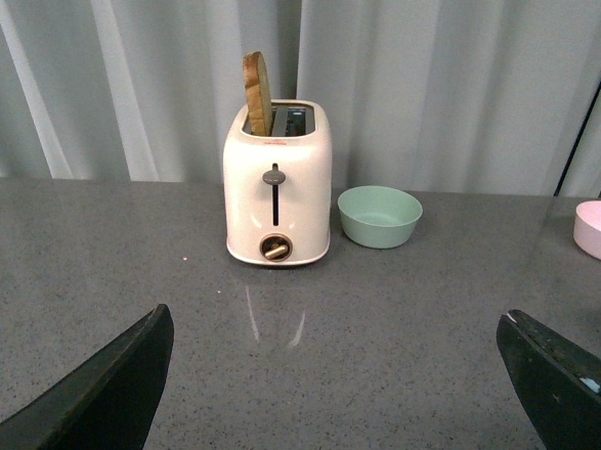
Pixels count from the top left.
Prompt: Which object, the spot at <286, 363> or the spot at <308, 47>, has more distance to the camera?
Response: The spot at <308, 47>.

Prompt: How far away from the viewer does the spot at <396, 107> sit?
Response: About 66.4 cm.

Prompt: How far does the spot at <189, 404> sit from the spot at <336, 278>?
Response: About 23.4 cm.

